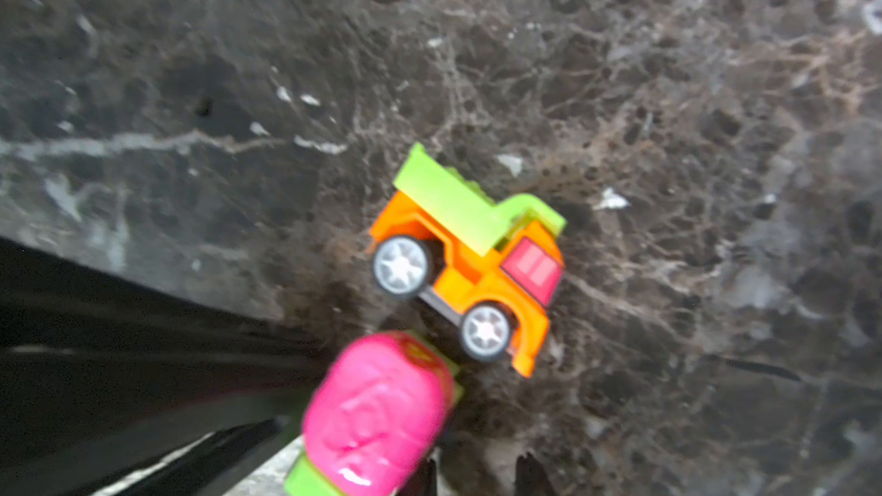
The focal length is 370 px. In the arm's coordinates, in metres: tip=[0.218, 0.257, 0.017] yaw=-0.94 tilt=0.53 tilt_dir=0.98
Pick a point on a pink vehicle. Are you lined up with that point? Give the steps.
Pink vehicle: at (389, 393)
Going straight down, the gripper lands at: (477, 455)
Gap right in the image ≈ -0.012 m
Gap up in the image ≈ 0.025 m
Image right, in the arm's axes = (cos(yaw), sin(yaw)) = (cos(-0.94), sin(-0.94)) = (0.590, -0.808)
Image up, in the arm's axes = (-sin(yaw), cos(yaw)) = (0.808, 0.590)
Move = gap right * image right + gap up * image up = -0.012 * (0.590, -0.808) + 0.025 * (0.808, 0.590) = (0.013, 0.024) m
New position = tip + move = (0.218, 0.257) + (0.013, 0.024) = (0.231, 0.281) m
Distance to move = sqrt(0.013^2 + 0.024^2) = 0.027 m
Lined up (within 0.02 m)? 0.027 >= 0.02, so no
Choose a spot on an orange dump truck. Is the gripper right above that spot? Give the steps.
Orange dump truck: at (498, 268)
Going straight down, the gripper lands at: (477, 455)
Gap right in the image ≈ 0.008 m
Gap up in the image ≈ 0.049 m
Image right, in the arm's axes = (cos(yaw), sin(yaw)) = (cos(-0.94), sin(-0.94)) = (0.590, -0.808)
Image up, in the arm's axes = (-sin(yaw), cos(yaw)) = (0.808, 0.590)
Move = gap right * image right + gap up * image up = 0.008 * (0.590, -0.808) + 0.049 * (0.808, 0.590) = (0.044, 0.022) m
New position = tip + move = (0.218, 0.257) + (0.044, 0.022) = (0.262, 0.279) m
Distance to move = sqrt(0.044^2 + 0.022^2) = 0.049 m
Lined up (within 0.02 m)? 0.049 >= 0.02, so no
